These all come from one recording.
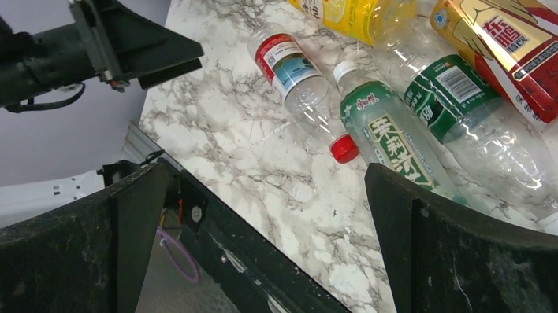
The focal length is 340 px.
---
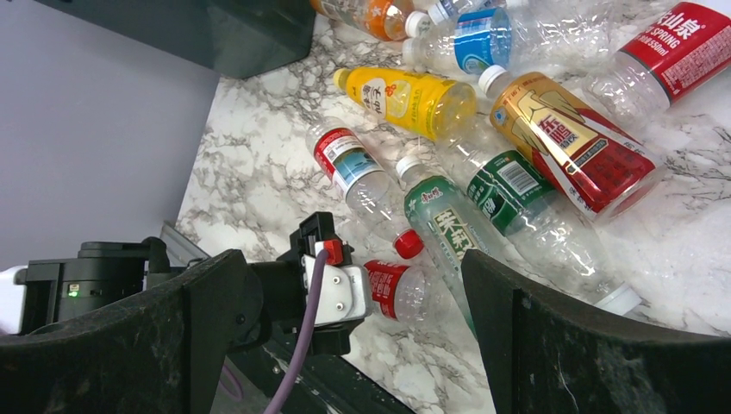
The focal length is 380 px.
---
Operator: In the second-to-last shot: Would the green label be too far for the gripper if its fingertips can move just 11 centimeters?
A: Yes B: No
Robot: A
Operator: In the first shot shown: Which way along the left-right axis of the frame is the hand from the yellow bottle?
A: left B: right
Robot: A
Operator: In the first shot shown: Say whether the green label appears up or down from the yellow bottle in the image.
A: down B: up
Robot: A
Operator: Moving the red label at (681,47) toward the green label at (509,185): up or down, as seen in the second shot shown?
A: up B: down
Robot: B
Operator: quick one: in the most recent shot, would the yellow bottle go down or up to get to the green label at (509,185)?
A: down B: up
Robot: A
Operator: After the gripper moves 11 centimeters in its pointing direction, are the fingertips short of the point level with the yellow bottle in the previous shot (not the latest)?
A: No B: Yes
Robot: B
